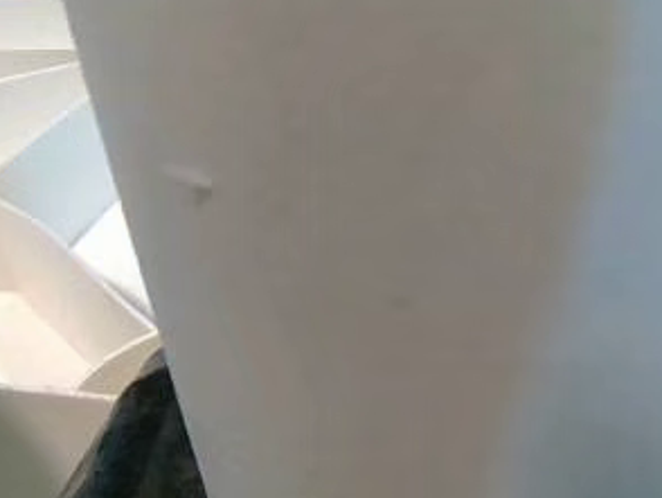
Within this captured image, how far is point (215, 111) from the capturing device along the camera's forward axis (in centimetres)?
5.3

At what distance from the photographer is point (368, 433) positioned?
5.5cm

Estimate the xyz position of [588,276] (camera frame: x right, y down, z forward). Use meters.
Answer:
(0.015, 0.002, 0.052)

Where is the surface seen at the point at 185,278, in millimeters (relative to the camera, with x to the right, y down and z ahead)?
(-9, 2, 56)

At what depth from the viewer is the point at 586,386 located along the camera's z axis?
2.12 inches

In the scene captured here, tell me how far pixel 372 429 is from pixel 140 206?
0.019 metres

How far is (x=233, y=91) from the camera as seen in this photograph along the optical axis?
0.172ft

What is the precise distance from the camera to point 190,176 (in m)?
0.054

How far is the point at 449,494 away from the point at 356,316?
0.012 m

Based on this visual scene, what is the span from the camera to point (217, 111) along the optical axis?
53 millimetres

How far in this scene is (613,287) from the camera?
0.053m

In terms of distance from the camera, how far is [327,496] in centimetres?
5.7

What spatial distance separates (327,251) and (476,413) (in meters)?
0.013

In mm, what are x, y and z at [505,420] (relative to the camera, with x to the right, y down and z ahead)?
(10, 10, 54)

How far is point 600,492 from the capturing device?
0.057 metres
